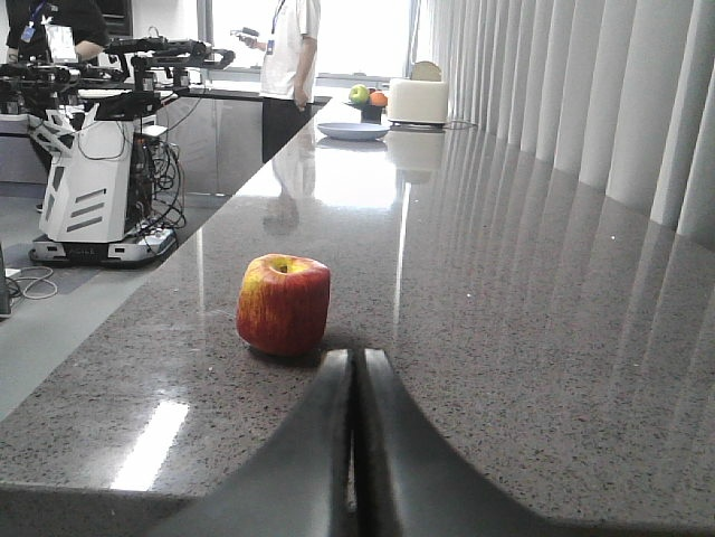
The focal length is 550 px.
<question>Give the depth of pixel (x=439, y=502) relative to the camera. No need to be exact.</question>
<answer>About 7cm.</answer>
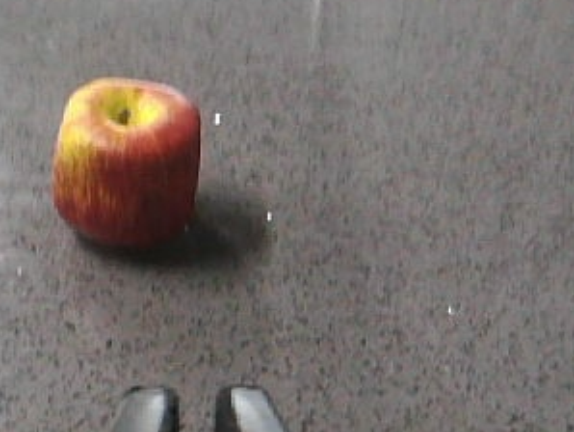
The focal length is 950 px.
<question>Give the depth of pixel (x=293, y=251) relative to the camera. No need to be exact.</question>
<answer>About 44cm.</answer>
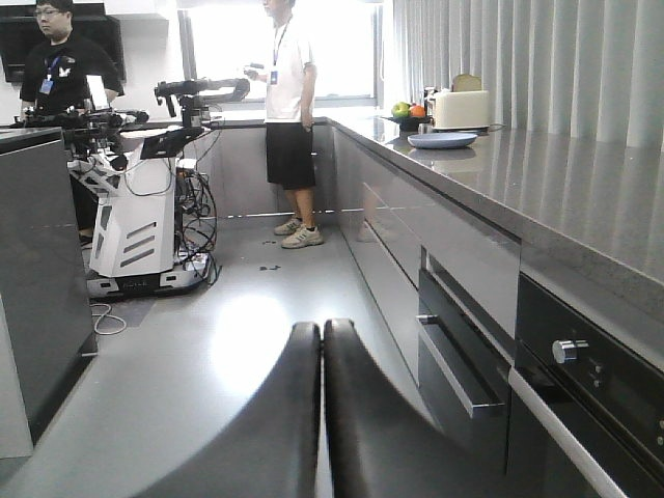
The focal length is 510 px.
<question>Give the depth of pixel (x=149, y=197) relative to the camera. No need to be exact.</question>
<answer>About 255cm.</answer>
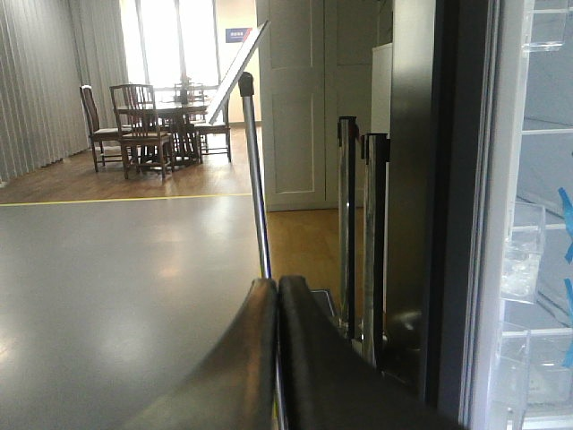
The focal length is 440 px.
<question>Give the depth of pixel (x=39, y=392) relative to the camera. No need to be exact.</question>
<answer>About 154cm.</answer>
